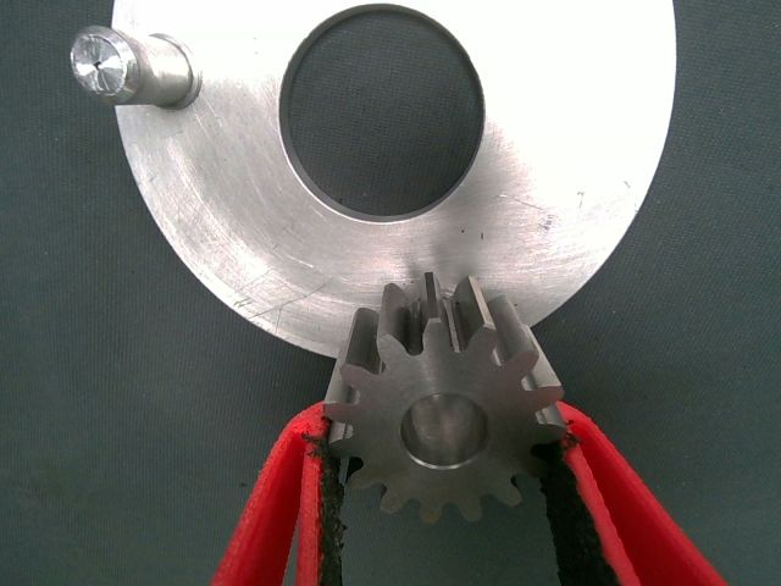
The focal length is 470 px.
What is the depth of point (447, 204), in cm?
12.4
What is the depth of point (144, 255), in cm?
14.1
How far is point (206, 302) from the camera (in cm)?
14.5
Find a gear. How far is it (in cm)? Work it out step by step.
Location: (408, 420)
Edge pixels: (338, 359), (552, 441)
Span in pixels = sqrt((552 - 338)**2 + (441 - 359)**2) = 229 px
True span ~ 3.9 cm
Distance = focal length * true span / span in pixels = 470 * 3.9 / 229 = 8.0 cm
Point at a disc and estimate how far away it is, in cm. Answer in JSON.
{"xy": [576, 76], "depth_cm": 11.0}
